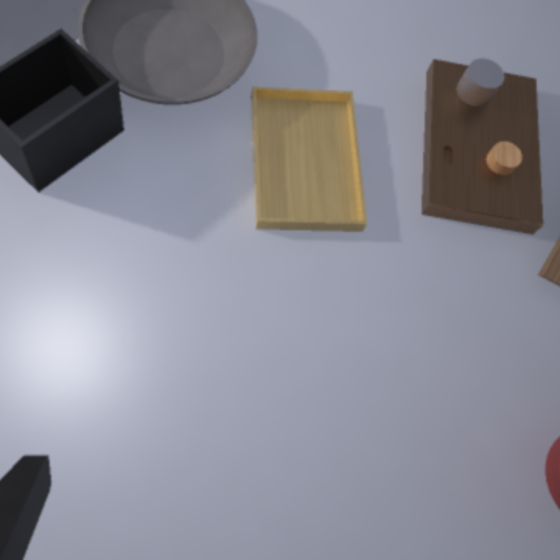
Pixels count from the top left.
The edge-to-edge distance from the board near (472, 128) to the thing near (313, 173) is 4.0cm.
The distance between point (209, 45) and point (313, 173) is 12.1cm.
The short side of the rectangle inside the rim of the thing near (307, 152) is 6.4cm.
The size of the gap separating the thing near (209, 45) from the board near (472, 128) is 12.4cm.
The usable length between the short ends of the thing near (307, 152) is 9.7cm.
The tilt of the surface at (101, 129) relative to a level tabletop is 90 deg.
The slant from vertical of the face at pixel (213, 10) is 48 deg.
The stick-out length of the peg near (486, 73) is 1.9cm.
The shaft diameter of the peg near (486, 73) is 2.5cm.
